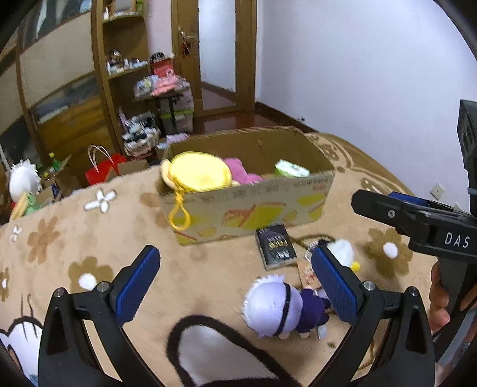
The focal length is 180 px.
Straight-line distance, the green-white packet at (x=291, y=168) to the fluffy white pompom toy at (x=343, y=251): 15.1 cm.
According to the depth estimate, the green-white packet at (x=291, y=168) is 28.3 cm from the camera.
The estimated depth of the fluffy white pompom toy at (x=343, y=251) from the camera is 21.1 cm.
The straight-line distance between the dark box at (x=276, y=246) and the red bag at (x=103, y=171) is 85.2 cm.
